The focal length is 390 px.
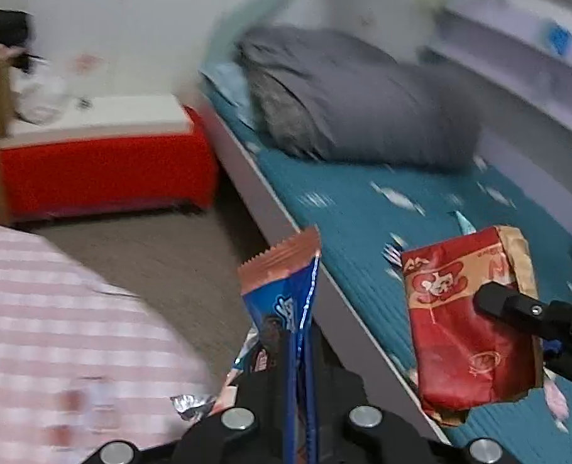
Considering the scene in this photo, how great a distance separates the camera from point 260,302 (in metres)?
0.14

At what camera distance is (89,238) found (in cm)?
127.8

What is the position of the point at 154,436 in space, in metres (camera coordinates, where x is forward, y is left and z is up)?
(0.198, 0.079, -0.121)

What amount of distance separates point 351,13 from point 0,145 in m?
1.53

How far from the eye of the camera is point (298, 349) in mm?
111

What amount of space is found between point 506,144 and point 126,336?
1807 mm

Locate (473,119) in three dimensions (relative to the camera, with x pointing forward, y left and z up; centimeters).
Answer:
(132.9, -72.2, 44.1)

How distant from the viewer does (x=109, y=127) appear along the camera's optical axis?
117.5 cm

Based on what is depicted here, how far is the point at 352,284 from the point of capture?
78.7cm

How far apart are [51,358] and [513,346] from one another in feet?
0.95

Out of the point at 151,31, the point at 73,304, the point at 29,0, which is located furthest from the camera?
the point at 151,31

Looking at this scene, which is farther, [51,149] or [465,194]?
[465,194]

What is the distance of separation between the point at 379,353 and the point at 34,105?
1262 mm

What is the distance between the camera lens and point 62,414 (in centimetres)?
18.9

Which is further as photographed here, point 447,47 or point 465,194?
point 447,47

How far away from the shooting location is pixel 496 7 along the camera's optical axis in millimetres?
1438

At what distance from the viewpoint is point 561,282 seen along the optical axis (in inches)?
39.19

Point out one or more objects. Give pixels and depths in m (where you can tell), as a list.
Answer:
- foil scrap (192,405)
- blue snack wrapper (286,301): 0.132 m
